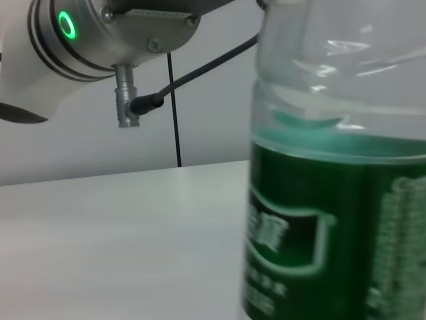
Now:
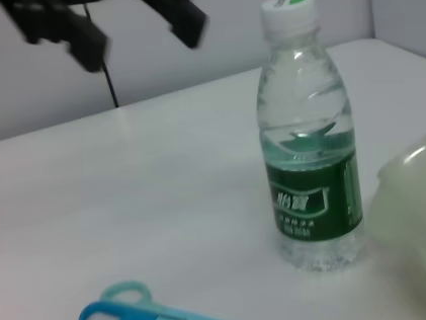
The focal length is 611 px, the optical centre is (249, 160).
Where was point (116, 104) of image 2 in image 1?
[179, 164]
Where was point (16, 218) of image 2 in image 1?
[50, 282]
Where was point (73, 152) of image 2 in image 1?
[125, 211]
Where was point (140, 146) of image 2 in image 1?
[194, 220]
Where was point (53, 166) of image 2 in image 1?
[101, 225]
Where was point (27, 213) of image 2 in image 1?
[63, 279]
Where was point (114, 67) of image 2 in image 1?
[186, 123]
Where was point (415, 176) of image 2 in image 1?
out of view
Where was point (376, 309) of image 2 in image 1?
out of view
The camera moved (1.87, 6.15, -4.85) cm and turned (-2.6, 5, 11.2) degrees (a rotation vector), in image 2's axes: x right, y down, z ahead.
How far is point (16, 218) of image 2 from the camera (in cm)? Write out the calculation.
Match in image 1: (50, 282)
Lens distortion: small
Without the rotation = (50, 282) rotated by (2.6, -5, -11.2) degrees = (18, 299)
Disparity in y = 299 − 218 = 81 px
Pixels from centre = 299 − 160 = 139 px
Depth = (focal length × move down − pixels from centre × move ahead) / disparity = (611 × 6.15 − 139 × (-4.85)) / 81 = (3757.65 − (-674.15)) / 81 = 4431.8 / 81 = 54.7 cm
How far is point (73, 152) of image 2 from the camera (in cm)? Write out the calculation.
Match in image 1: (125, 211)
Lens distortion: small
Without the rotation = (125, 211) rotated by (2.6, -5, -11.2) degrees = (79, 213)
Disparity in y = 213 − 152 = 61 px
Pixels from centre = 213 − 160 = 53 px
Depth = (focal length × move down − pixels from centre × move ahead) / disparity = (611 × 6.15 − 53 × (-4.85)) / 61 = (3757.65 − (-257.05)) / 61 = 4014.7 / 61 = 65.8 cm
